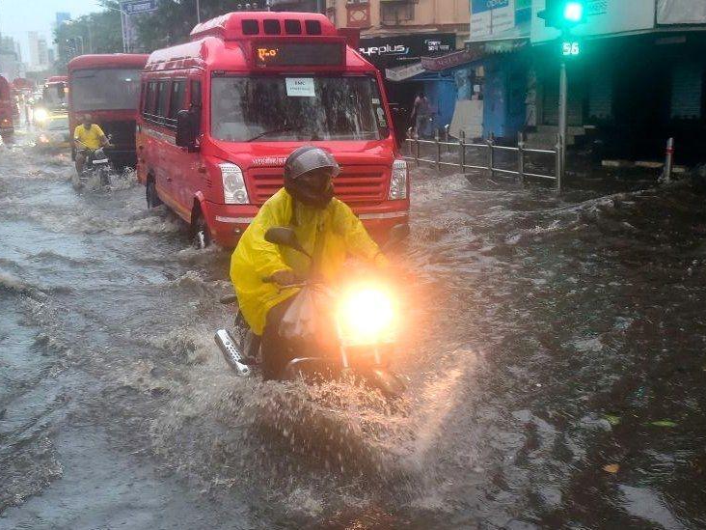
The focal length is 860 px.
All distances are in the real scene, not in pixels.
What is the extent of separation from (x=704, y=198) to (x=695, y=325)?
7629 mm

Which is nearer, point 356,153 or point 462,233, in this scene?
point 356,153

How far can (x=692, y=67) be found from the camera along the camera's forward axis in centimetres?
1879

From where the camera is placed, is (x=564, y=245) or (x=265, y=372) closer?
(x=265, y=372)

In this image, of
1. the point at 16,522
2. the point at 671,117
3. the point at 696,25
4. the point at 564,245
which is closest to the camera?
the point at 16,522

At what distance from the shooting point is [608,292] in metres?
8.63

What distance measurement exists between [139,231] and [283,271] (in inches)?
387

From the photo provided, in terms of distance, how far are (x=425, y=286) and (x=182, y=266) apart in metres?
3.23

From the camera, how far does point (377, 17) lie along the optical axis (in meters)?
38.9

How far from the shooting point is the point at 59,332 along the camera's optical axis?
8042 millimetres

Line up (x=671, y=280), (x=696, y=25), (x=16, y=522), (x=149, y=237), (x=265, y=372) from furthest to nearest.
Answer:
(x=696, y=25)
(x=149, y=237)
(x=671, y=280)
(x=265, y=372)
(x=16, y=522)

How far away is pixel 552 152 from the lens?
1529 cm

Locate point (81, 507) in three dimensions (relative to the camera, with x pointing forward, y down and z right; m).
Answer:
(4.45, 1.24, -1.38)

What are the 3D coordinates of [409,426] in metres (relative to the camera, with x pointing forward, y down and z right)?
(5.01, 0.94, 0.33)

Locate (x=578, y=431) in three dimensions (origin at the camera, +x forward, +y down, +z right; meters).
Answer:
(5.16, 1.01, 1.37)

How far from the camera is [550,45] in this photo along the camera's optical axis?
73.4 feet

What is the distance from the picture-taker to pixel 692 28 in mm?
16121

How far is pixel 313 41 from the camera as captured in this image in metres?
10.3

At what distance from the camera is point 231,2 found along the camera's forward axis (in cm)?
4653

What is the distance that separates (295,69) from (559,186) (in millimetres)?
6781

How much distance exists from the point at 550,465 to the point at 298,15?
7.46 metres

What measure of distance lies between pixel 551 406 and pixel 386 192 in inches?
188
